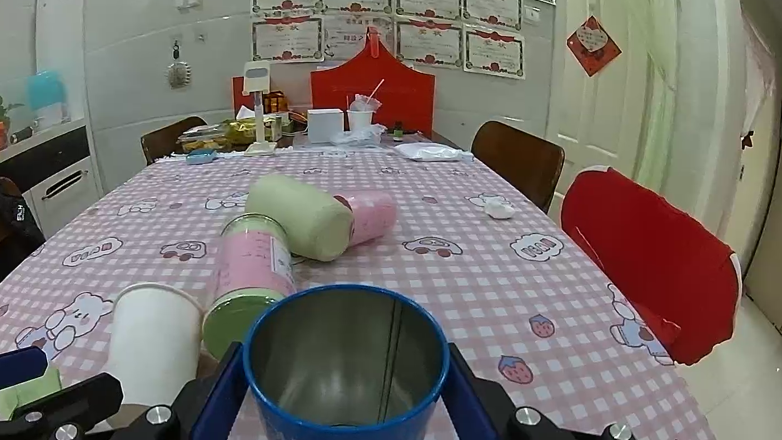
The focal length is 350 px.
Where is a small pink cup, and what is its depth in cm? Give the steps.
Location: (375, 210)
Opposite edges: (362, 191), (376, 237)
Size in the image = √((376 − 362)² + (237 − 191)²) = 48 px
Physical size ≈ 5.3 cm
Depth = focal length × physical size ÷ size in the image = 350 × 5.3 ÷ 48 = 38.6 cm
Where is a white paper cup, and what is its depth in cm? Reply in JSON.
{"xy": [155, 326], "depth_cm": 18.8}
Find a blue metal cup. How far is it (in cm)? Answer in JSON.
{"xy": [344, 366], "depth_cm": 14.1}
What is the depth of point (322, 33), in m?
1.08
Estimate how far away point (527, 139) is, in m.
0.77
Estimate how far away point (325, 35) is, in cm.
108.7
